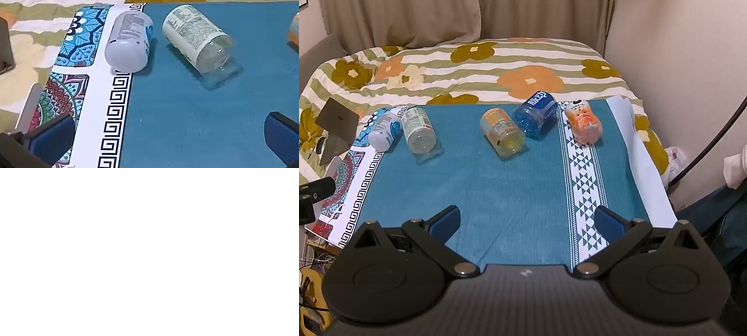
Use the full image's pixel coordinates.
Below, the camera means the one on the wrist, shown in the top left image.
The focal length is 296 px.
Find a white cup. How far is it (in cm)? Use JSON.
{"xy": [129, 40], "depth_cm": 39.4}
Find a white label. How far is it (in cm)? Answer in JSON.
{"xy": [198, 40], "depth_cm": 38.1}
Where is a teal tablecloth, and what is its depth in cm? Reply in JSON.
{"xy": [214, 123], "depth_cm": 35.9}
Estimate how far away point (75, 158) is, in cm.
33.6
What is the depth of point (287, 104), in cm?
36.4
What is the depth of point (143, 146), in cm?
34.4
